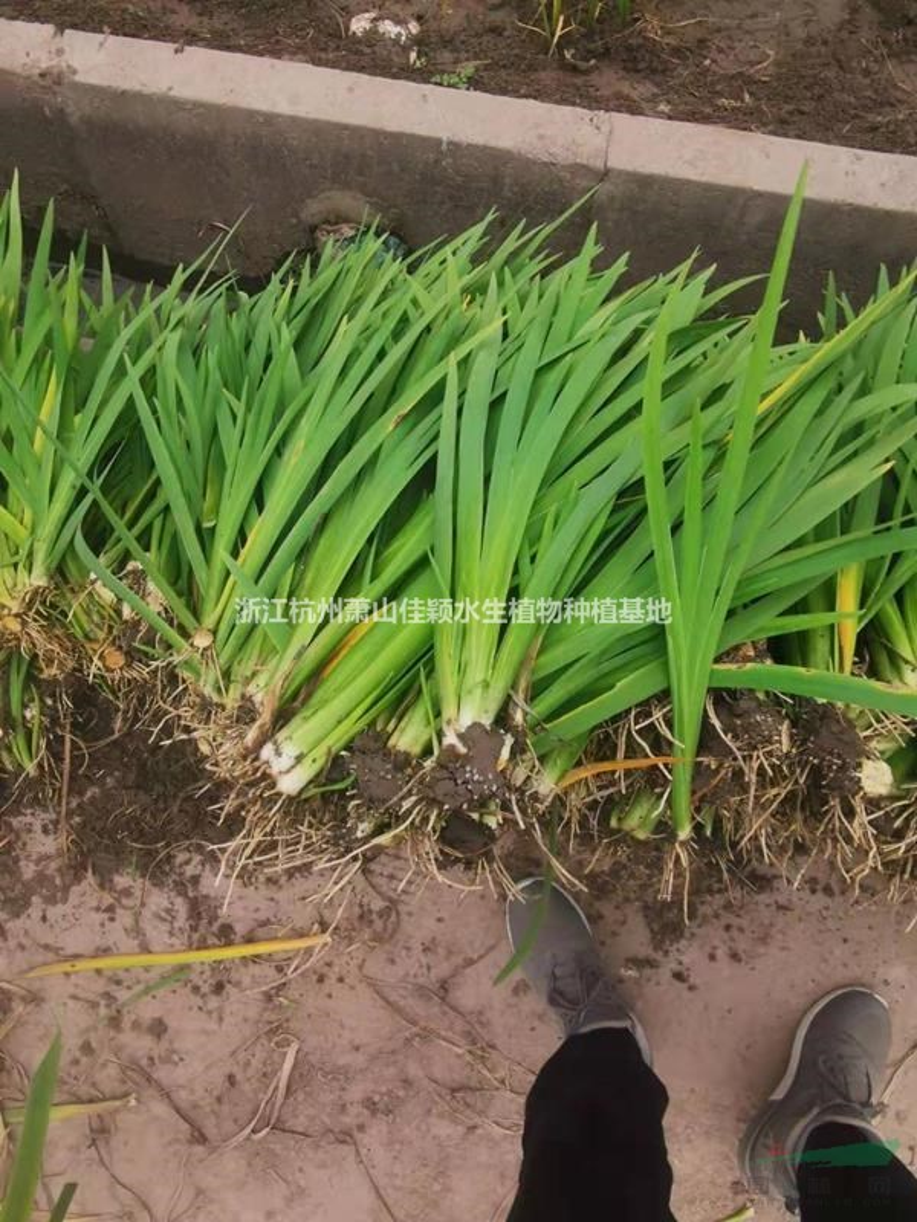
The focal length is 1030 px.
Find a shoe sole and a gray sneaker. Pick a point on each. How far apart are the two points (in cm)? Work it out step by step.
Shoe sole: pixel (789, 1076), depth ~ 110.9 cm
Gray sneaker: pixel (819, 1088), depth ~ 108.1 cm
Difference in the image plane ~ 2.3 cm
Depth difference = 110.9 - 108.1 = 2.8 cm
Straight-line distance = sqrt(difference in the image plane**2 + depth difference**2) = sqrt(2.3**2 + 2.8**2) = 3.6 cm
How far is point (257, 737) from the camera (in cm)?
86.2
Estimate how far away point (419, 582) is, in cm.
86.9
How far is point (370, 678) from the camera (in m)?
0.85
